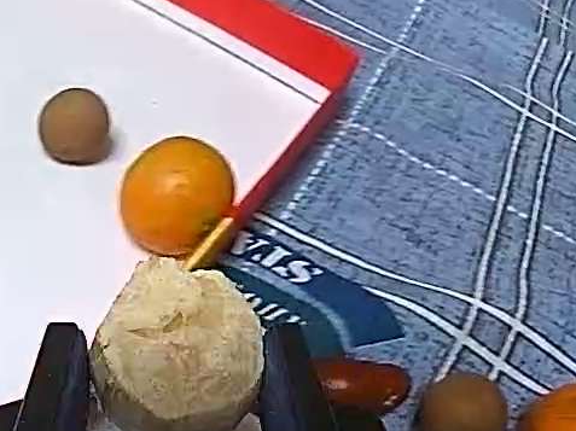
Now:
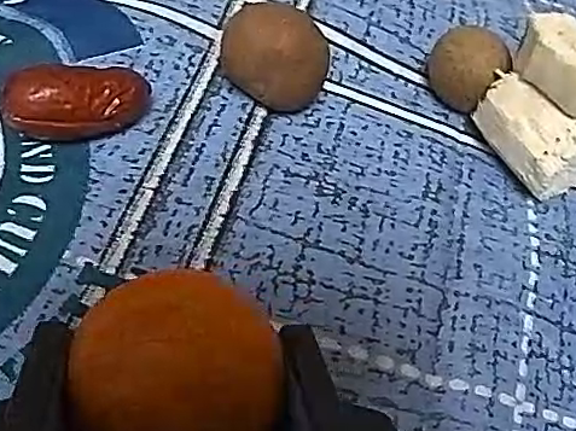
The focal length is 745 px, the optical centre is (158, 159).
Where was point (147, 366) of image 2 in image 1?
out of view
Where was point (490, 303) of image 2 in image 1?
out of view
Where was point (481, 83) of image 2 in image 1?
out of view
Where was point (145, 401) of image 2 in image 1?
out of view
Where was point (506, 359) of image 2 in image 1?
out of view
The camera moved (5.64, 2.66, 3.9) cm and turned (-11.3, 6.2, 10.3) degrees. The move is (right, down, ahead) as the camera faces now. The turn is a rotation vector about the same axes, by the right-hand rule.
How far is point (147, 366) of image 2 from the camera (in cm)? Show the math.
Same point in image 1: out of view, so can't triangulate
Estimated depth: about 9.8 cm
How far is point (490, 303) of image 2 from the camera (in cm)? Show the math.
Same point in image 1: out of view, so can't triangulate
Estimated depth: about 14.5 cm
